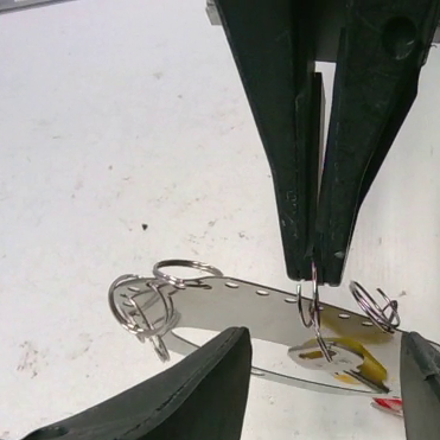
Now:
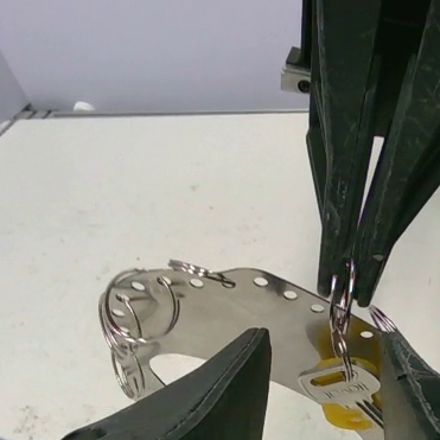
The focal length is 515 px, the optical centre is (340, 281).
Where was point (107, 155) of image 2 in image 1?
[59, 52]
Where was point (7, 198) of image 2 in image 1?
out of view
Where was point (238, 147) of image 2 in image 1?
[201, 18]
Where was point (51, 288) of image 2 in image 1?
[26, 214]
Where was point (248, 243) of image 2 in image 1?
[225, 132]
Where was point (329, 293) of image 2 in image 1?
moved
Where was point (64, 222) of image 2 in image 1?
[27, 137]
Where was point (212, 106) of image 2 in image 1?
out of view
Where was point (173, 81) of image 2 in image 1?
out of view
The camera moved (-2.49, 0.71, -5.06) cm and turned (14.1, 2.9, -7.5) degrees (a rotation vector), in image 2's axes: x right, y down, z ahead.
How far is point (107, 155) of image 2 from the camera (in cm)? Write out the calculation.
In image 1: (59, 52)
Lens distortion: too large to triangulate
Depth ≈ 74.0 cm
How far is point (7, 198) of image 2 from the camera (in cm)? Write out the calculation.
In image 1: out of view, so can't triangulate
Depth ≈ 68.9 cm
